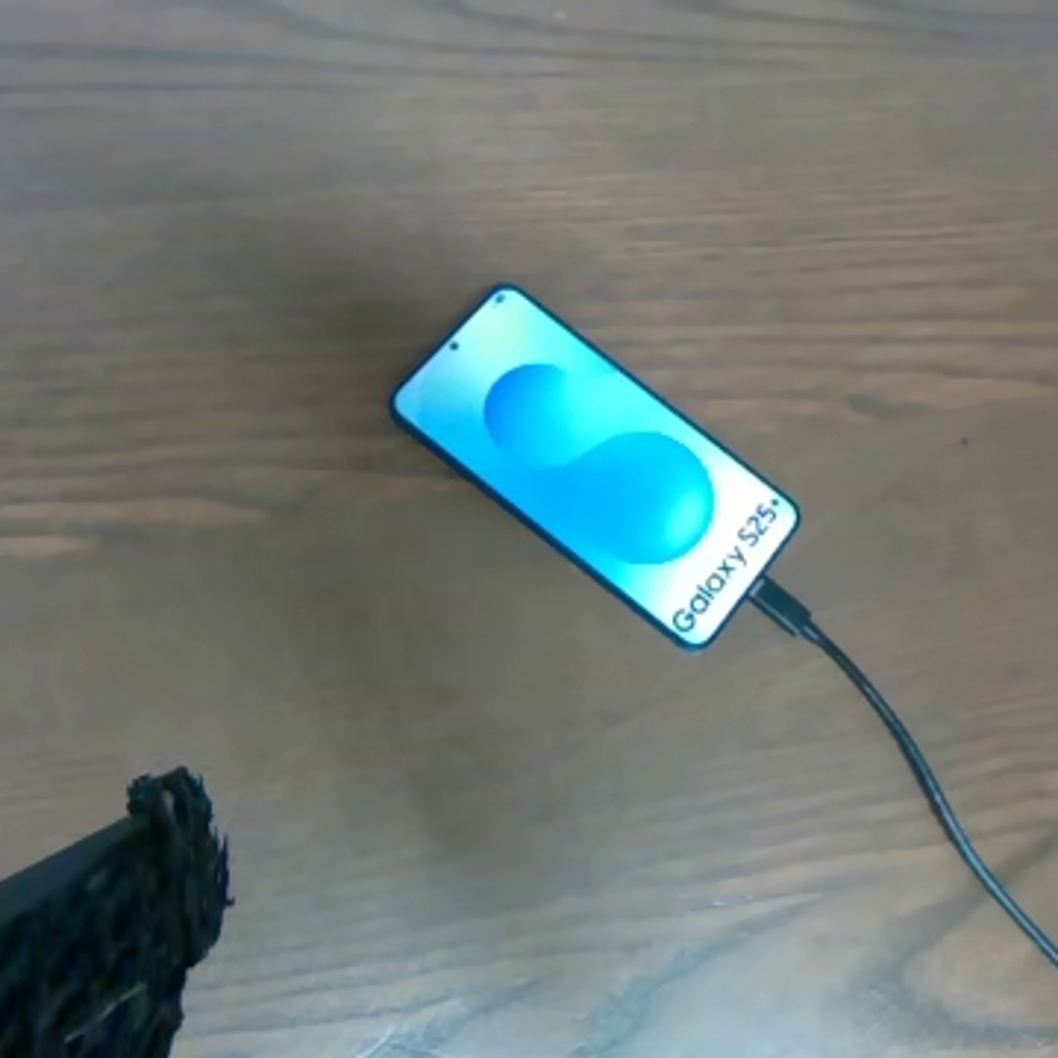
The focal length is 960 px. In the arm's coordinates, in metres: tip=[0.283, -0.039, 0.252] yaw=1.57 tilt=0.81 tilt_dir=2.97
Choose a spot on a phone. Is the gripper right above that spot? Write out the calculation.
Phone: at (633, 489)
Spot straight below the gripper: (534, 864)
Gap right in the picture ≈ 0.030 m
Gap up in the picture ≈ 0.140 m
Picture right, in the arm's axes = (cos(yaw), sin(yaw)) = (cos(1.57), sin(1.57)) = (0.001, 1.000)
Picture up, in the arm's axes = (-sin(yaw), cos(yaw)) = (-1.000, 0.001)
Move = gap right × picture right + gap up × picture up = 0.030 × (0.001, 1.000) + 0.140 × (-1.000, 0.001) = (-0.140, 0.030) m
New position = tip + move = (0.283, -0.039) + (-0.140, 0.030) = (0.143, -0.009) m
Length of the move = √((-0.140)² + 0.030²) = 0.143 m
Lined up (within 0.02 m)? 0.143 ≥ 0.02, so no
